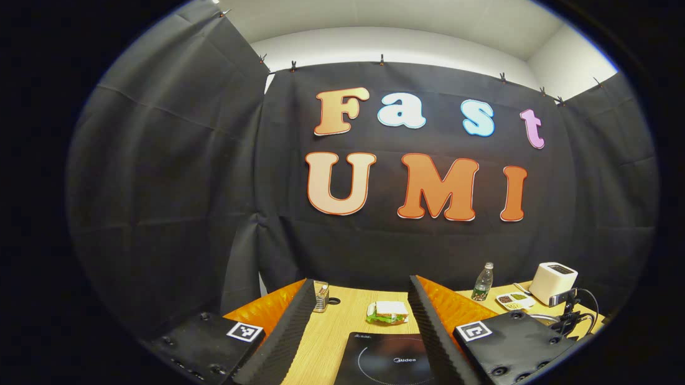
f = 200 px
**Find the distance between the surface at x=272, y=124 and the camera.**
Depth: 96.2 cm.

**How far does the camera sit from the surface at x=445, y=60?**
Roughly 89.3 cm from the viewpoint.

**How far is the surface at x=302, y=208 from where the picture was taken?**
Its depth is about 94.0 cm.

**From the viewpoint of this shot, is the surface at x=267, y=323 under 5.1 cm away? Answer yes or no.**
no

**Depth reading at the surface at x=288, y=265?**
Maybe 93.3 cm.

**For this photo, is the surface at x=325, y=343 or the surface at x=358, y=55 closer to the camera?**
The surface at x=325, y=343 is closer.

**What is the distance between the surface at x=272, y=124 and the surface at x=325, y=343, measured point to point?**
109.1 cm or so.

